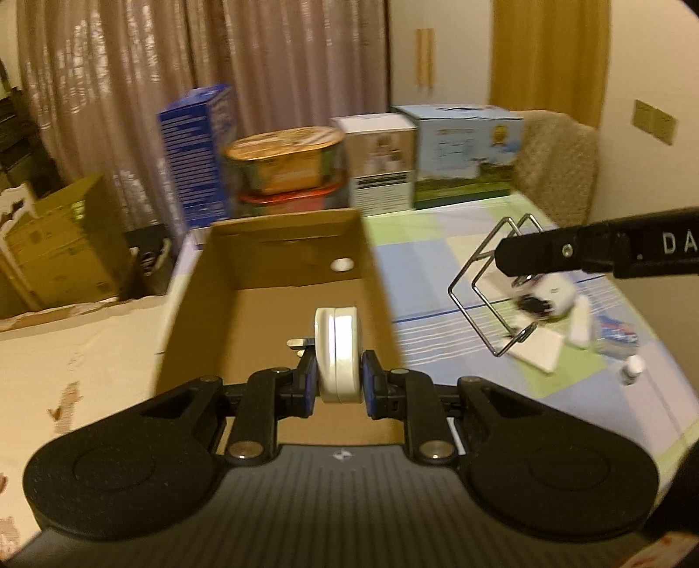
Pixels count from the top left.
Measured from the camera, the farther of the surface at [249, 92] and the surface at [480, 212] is the surface at [249, 92].
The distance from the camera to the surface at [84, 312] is 85.3 centimetres.
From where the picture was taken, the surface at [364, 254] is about 44.8 centimetres away.
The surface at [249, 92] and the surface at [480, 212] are 118.0 centimetres apart.
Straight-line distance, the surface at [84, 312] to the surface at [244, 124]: 105.0 centimetres.
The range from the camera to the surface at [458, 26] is 69.3 centimetres.
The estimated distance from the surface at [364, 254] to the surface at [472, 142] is 37.1 centimetres.
